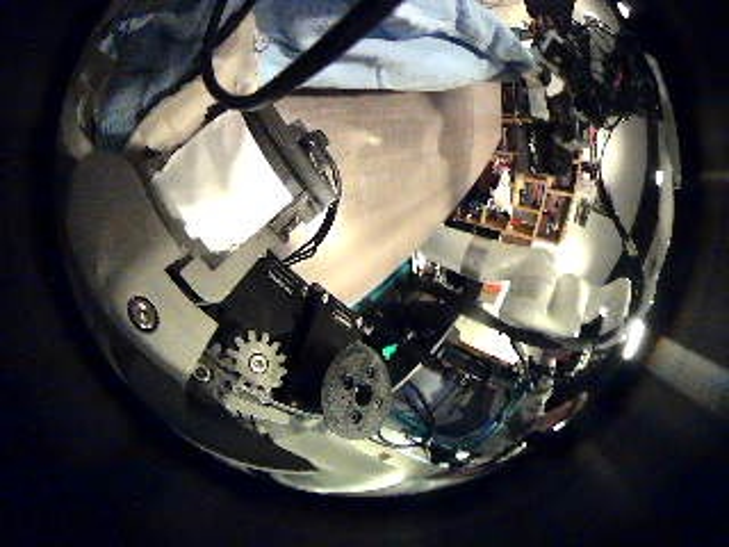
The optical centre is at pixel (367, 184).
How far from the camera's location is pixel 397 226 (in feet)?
0.646

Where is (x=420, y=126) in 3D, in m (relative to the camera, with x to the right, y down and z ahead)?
(0.064, -0.069, 0.196)

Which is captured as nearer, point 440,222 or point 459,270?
point 440,222

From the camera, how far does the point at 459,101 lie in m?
0.262

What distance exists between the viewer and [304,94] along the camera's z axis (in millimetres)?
106

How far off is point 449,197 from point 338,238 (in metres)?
0.221

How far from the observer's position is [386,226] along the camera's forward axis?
183 millimetres

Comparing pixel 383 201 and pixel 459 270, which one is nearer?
pixel 383 201

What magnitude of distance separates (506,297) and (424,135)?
12.88 inches

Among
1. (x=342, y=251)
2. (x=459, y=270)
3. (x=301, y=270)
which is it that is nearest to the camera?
(x=301, y=270)

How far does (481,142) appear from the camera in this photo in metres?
0.381

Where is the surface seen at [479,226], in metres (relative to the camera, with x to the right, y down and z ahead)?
(1.603, 0.604, 2.152)

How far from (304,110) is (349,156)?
0.164ft

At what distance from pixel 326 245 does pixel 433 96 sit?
0.722 feet

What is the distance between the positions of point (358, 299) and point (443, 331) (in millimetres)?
265

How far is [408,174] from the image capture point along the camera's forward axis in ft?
0.637

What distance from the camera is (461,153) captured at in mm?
291

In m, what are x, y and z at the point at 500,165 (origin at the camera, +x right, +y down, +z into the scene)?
(1.261, -0.183, 1.375)

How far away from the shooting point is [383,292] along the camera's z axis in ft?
1.169

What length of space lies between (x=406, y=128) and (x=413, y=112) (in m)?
0.024

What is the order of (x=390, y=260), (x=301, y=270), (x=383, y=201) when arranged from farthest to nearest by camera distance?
1. (x=390, y=260)
2. (x=383, y=201)
3. (x=301, y=270)

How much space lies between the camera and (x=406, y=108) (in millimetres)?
175

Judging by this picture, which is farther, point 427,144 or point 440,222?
point 440,222
